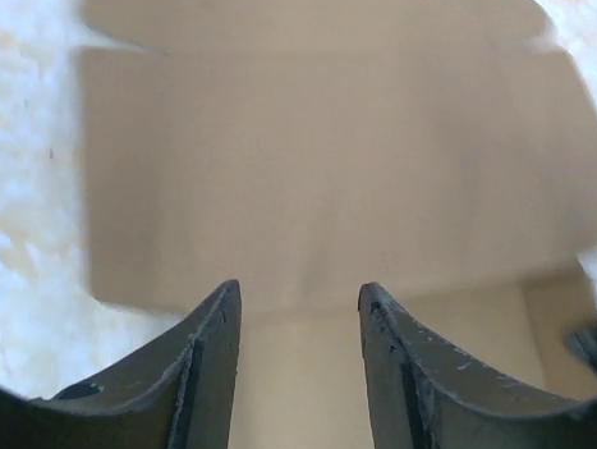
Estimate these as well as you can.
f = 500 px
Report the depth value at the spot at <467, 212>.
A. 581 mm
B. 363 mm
B
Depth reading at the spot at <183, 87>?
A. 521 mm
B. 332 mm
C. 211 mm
B
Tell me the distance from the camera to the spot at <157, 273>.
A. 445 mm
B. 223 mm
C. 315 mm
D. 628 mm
C
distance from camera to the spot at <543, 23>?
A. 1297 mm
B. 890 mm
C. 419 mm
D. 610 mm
C
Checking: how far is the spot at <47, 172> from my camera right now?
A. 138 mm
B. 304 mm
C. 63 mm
B
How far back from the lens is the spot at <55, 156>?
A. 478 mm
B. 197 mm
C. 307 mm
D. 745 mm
C
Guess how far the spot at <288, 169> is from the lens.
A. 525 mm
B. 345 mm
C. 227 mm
B
